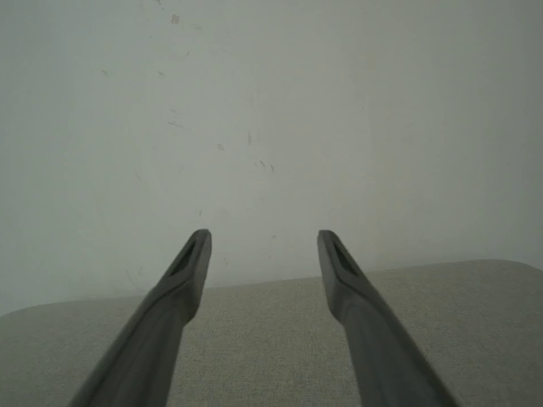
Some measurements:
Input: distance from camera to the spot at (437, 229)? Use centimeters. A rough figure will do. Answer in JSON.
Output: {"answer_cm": 56}
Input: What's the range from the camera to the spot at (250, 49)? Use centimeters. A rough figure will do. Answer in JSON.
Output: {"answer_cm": 50}
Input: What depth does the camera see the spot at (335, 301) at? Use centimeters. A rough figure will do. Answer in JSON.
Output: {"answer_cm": 8}
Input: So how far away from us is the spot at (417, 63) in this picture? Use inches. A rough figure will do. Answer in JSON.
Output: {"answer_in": 19}
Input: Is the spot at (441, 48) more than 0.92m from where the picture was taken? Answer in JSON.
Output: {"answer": false}
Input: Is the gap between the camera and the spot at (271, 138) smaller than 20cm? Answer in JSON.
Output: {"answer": false}
